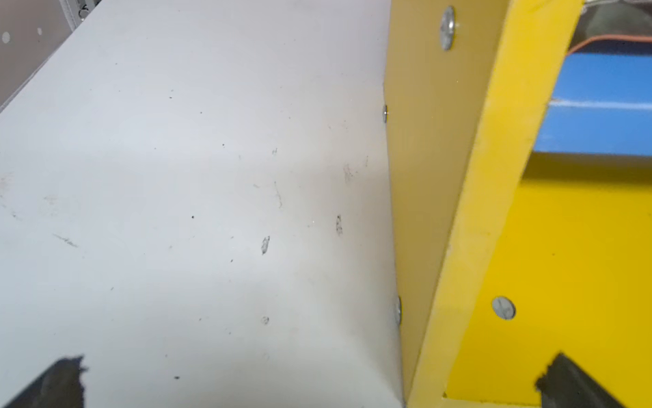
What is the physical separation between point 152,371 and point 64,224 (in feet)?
0.323

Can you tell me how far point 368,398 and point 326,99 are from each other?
0.592 feet

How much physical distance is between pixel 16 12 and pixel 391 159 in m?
0.366

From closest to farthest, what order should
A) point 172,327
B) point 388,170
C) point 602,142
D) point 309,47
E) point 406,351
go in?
point 602,142 < point 406,351 < point 172,327 < point 388,170 < point 309,47

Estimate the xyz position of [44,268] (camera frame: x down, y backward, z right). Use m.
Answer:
(0.028, -0.234, -0.140)

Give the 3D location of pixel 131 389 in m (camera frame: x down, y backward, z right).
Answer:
(0.068, -0.200, -0.079)

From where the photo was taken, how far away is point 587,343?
0.202 metres

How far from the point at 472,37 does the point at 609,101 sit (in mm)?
28

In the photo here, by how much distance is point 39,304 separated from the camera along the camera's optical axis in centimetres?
22.3

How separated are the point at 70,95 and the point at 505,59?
32.6 centimetres

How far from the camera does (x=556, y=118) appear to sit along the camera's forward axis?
92mm

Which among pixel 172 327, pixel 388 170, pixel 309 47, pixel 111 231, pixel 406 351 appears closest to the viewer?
pixel 406 351

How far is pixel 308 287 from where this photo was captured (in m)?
0.226

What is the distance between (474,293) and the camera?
136mm

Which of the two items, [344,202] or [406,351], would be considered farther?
[344,202]

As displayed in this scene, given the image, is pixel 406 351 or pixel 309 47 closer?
pixel 406 351

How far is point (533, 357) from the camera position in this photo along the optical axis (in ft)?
0.647

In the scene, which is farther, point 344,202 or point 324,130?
point 324,130

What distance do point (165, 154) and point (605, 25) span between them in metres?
0.247

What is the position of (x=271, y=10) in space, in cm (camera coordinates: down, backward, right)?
(-16.4, -39.3, -4.9)

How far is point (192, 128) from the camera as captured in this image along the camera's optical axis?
0.975 feet

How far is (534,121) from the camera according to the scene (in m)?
0.091

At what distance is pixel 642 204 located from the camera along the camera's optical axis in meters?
0.243
